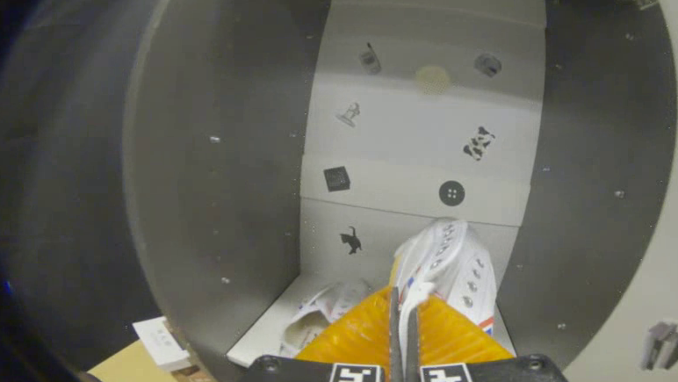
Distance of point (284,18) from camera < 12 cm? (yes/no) No
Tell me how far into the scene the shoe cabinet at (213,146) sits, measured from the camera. 24.5 cm
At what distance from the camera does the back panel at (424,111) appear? 38.9 cm
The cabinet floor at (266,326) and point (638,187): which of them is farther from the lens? The cabinet floor at (266,326)
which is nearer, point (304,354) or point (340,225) Point (304,354)
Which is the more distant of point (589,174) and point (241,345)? Point (241,345)
